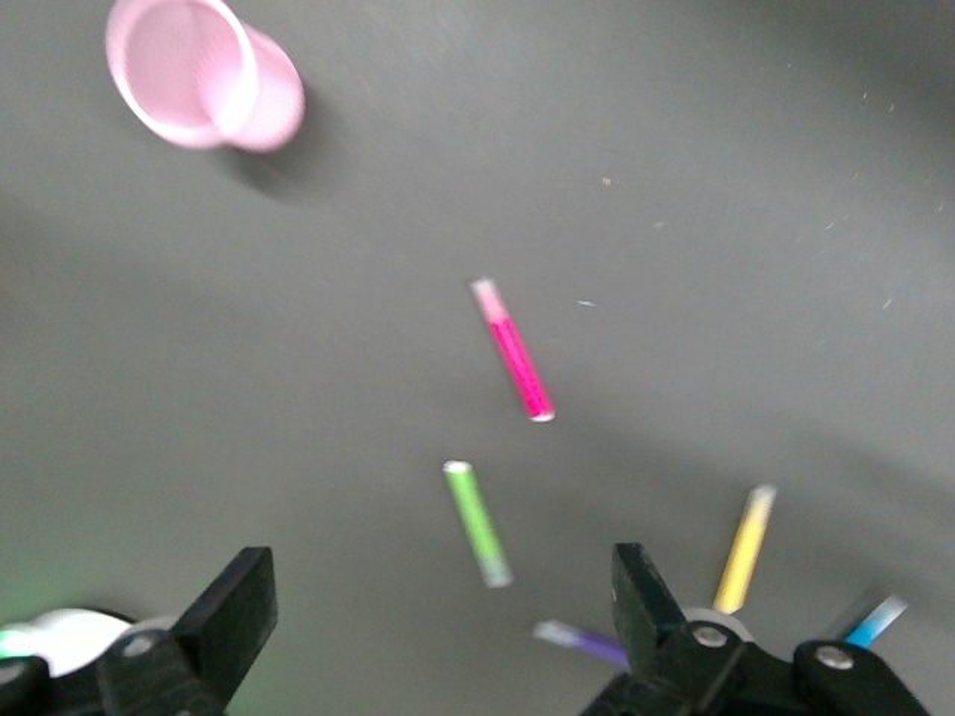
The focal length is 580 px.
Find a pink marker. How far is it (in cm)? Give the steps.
Location: (518, 361)
Endpoints: (480, 279), (545, 421)
Size in the image = sqrt((545 - 480)^2 + (421 - 279)^2) = 156 px
Physical size ≈ 13.5 cm
Depth = focal length * physical size / size in the image = 580 * 13.5 / 156 = 50.2 cm
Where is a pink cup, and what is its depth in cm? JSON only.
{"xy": [211, 82], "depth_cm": 43.8}
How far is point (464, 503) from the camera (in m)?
0.529
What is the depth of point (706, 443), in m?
0.512
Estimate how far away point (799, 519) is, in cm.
52.9
